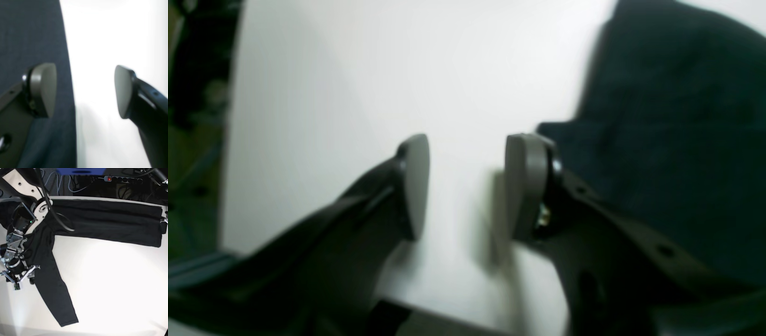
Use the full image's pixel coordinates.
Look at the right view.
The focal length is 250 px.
The image puts the shirt near (672, 117) at a depth of 0.124 m.
Point (595, 45) is at a depth of 0.132 m.
Relative to the camera, point (742, 97) sits at a depth of 0.117 m.
The real-world distance between point (443, 31) and the shirt near (672, 117) is approximately 0.129 m.
In the real scene, point (742, 97) and point (717, 244) are separated by 0.070 m, point to point.
As far as I can tell, point (443, 31) is 0.145 m from the camera.
From the lens, point (472, 187) is about 0.148 m away.
